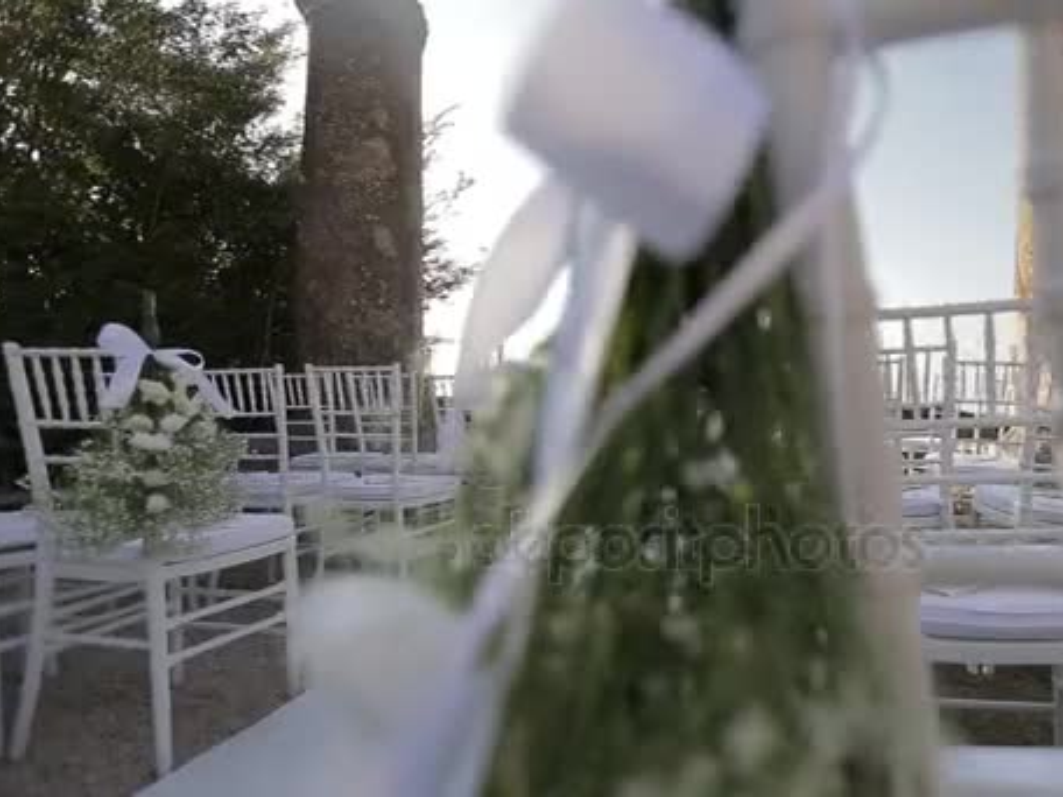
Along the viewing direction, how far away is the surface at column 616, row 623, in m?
About 0.771 m from the camera.
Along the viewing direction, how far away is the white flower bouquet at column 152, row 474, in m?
About 2.284 m from the camera.
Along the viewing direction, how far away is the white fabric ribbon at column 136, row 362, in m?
About 2.406 m from the camera.
